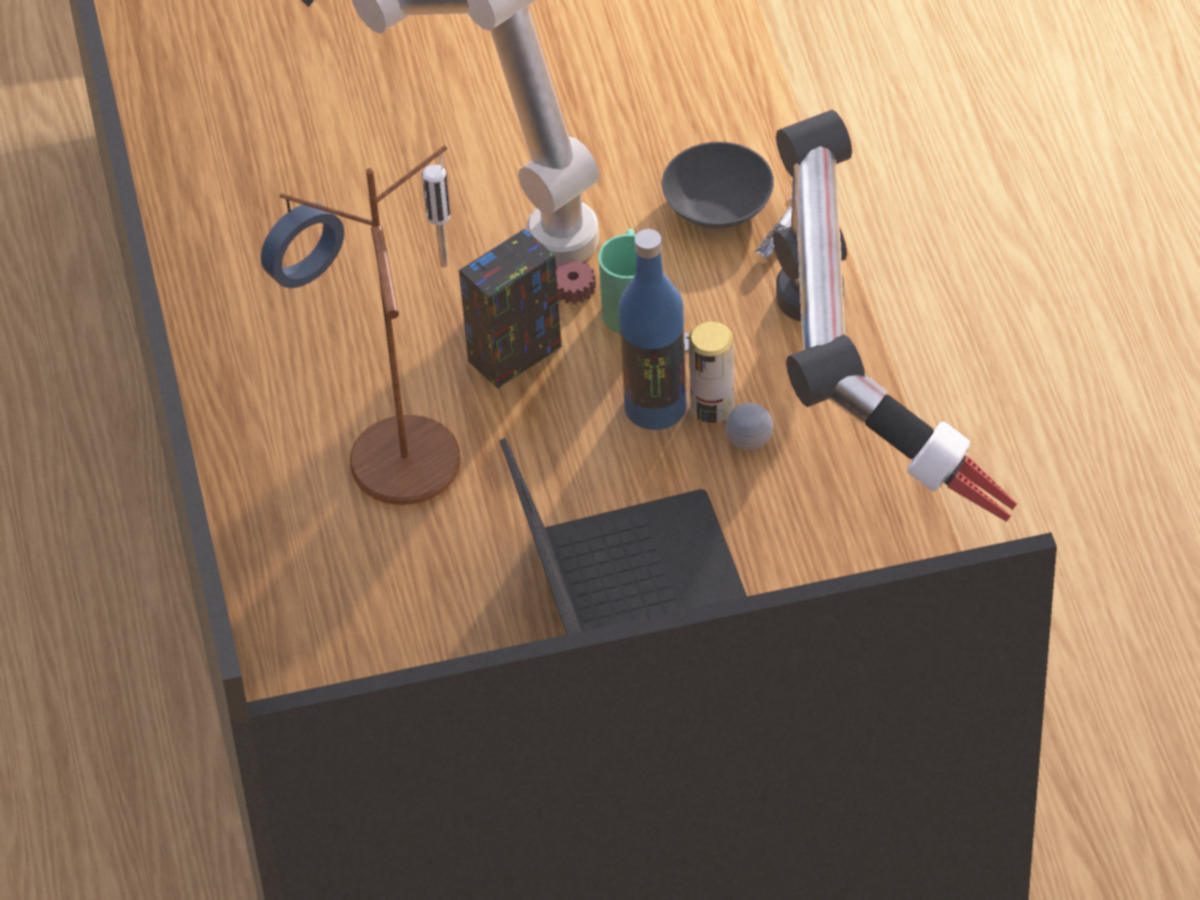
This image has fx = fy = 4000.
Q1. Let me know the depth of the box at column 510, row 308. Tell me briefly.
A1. It's about 4.78m away.

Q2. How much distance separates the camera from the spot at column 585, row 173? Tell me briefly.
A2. Estimated at 4.90m.

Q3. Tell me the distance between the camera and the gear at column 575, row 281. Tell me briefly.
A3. The camera is 4.94m from the gear at column 575, row 281.

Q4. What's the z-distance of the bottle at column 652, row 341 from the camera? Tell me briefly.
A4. It's roughly 4.69m from the lens.

